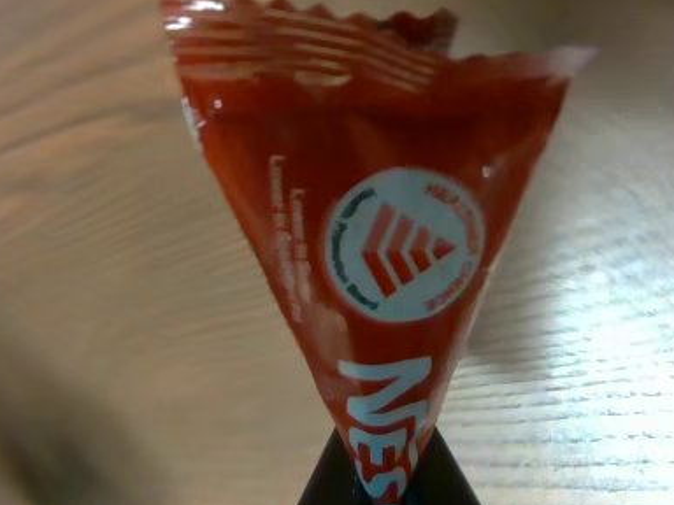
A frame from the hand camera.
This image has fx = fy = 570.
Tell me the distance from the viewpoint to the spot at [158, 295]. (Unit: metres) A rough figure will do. 0.25 m
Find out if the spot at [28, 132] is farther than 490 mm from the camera no
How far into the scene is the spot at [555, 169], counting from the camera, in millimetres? 150 mm
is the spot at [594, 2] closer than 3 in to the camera no
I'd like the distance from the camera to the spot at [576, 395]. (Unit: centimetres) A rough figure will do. 17 cm
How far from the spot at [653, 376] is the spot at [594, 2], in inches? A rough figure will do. 4 in
